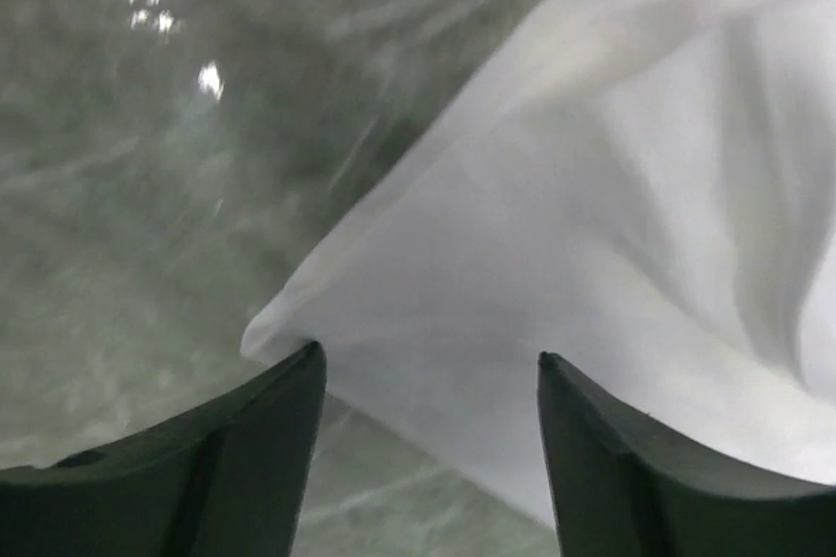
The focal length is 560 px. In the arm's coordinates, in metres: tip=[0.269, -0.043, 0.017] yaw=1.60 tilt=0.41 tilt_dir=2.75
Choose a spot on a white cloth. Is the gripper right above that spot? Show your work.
White cloth: pixel (633, 204)
Going straight down, the gripper lands at: (424, 342)
Offset right in the image ~ 0.055 m
Offset up in the image ~ 0.039 m
Image right, in the arm's axes = (cos(yaw), sin(yaw)) = (cos(1.60), sin(1.60)) = (-0.029, 1.000)
Image up, in the arm's axes = (-sin(yaw), cos(yaw)) = (-1.000, -0.029)
Move = offset right * image right + offset up * image up = 0.055 * (-0.029, 1.000) + 0.039 * (-1.000, -0.029) = (-0.041, 0.054) m
Goal = tip + move = (0.269, -0.043) + (-0.041, 0.054) = (0.228, 0.011) m
Length of the move = sqrt((-0.041)**2 + 0.054**2) = 0.068 m
Lined up (within 0.02 m)? 0.068 >= 0.02, so no
